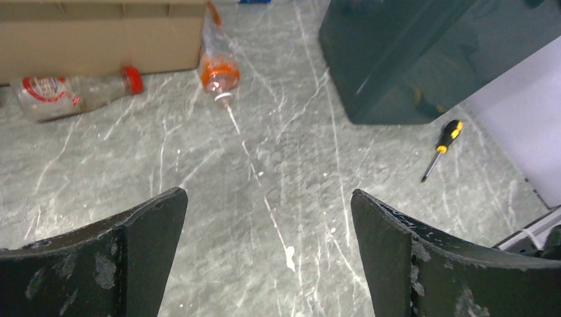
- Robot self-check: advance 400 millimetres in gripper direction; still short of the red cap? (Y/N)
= N
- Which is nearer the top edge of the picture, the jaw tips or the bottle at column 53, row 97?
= the bottle at column 53, row 97
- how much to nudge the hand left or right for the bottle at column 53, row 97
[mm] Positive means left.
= +281
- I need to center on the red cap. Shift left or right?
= left
